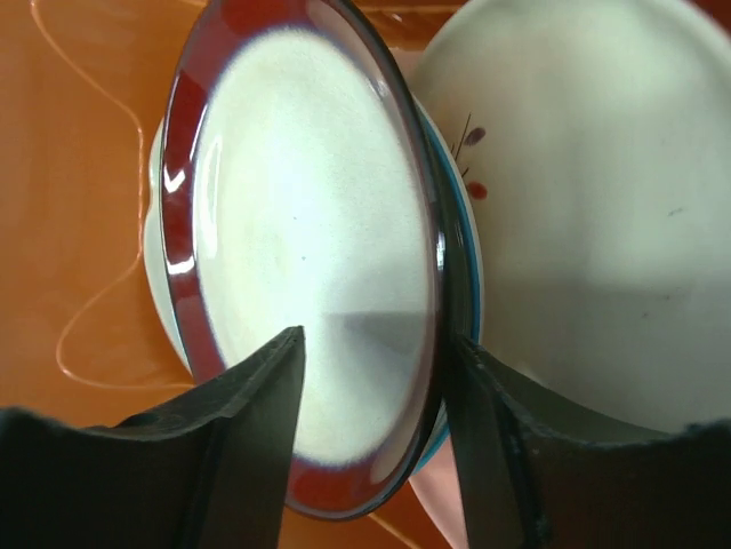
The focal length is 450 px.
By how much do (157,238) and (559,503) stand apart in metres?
0.337

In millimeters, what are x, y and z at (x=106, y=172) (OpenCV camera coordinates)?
(-184, -75, 306)

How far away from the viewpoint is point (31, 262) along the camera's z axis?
0.945 feet

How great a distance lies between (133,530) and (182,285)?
0.224m

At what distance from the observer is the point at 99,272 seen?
324 mm

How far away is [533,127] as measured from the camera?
139mm

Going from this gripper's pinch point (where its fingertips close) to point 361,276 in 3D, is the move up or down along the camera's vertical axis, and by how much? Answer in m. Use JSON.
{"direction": "up", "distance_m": 0.020}

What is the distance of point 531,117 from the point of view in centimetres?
14.0

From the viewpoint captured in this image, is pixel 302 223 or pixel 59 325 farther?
pixel 59 325

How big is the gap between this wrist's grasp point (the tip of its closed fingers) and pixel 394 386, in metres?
0.023

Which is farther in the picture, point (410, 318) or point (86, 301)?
point (86, 301)

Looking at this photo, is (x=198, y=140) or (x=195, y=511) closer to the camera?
(x=195, y=511)

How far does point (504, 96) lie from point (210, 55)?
0.129 m

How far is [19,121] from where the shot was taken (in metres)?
0.259

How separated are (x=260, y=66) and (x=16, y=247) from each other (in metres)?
0.215

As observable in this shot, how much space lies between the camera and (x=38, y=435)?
38 millimetres

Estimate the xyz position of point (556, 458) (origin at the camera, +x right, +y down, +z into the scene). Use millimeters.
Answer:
(23, 22, 55)

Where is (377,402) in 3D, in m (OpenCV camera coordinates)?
(0.001, 0.044, 0.166)

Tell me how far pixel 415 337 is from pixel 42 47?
271 millimetres

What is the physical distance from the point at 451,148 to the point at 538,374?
3.50 inches

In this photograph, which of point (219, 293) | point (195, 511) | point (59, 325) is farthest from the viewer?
point (59, 325)

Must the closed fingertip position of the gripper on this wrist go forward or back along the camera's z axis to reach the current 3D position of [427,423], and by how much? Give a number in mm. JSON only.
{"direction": "back", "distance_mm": 22}

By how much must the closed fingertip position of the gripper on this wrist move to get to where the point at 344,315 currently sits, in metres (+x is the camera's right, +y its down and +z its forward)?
(-0.011, -0.005, 0.028)

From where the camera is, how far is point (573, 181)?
129 millimetres

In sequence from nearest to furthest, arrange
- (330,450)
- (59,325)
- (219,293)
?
(330,450) → (219,293) → (59,325)

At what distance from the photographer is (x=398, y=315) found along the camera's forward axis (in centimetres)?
15.3

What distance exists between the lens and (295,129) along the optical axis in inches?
6.97
